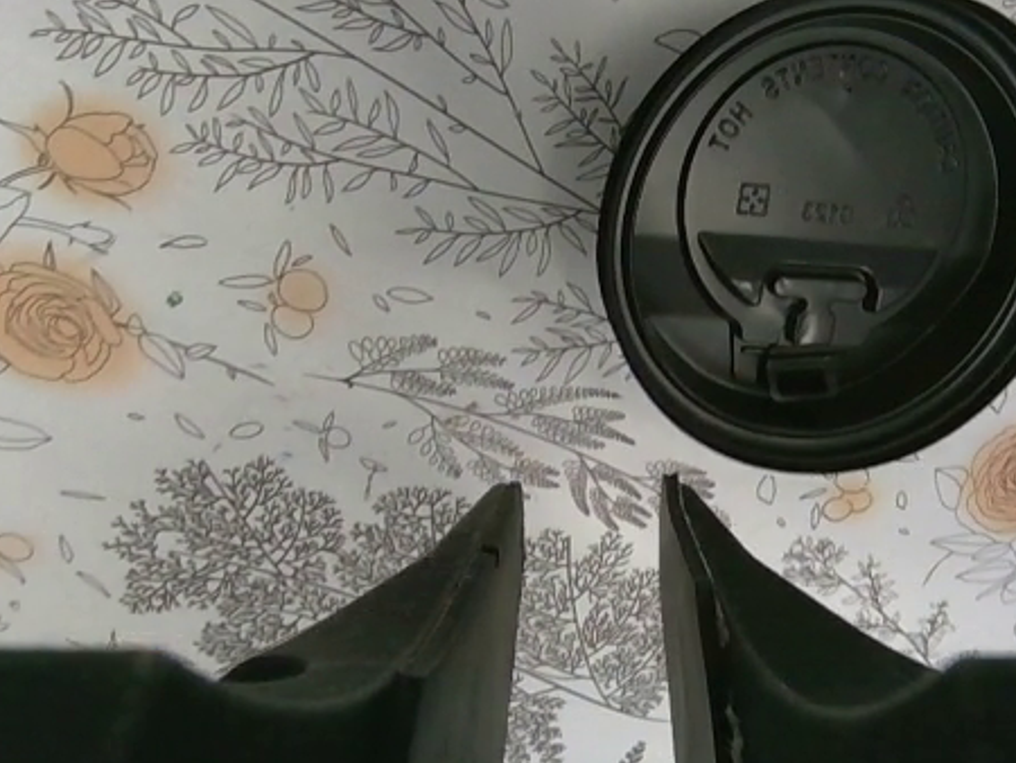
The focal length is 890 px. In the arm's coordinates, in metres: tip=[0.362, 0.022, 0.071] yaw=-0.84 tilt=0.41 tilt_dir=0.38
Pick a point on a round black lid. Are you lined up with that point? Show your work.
Round black lid: pixel (847, 222)
Going straight down, the gripper lands at: (556, 352)
Gap right in the picture ≈ 0.057 m
Gap up in the picture ≈ 0.034 m
Picture right, in the arm's axes = (cos(yaw), sin(yaw)) = (cos(-0.84), sin(-0.84)) = (0.667, -0.745)
Picture up, in the arm's axes = (-sin(yaw), cos(yaw)) = (0.745, 0.667)
Move = gap right * picture right + gap up * picture up = 0.057 * (0.667, -0.745) + 0.034 * (0.745, 0.667) = (0.063, -0.020) m
Target = tip + move = (0.362, 0.022) + (0.063, -0.020) = (0.425, 0.002) m
Distance to move = sqrt(0.063^2 + (-0.020)^2) = 0.066 m
Lined up (within 0.02 m)? 0.066 >= 0.02, so no
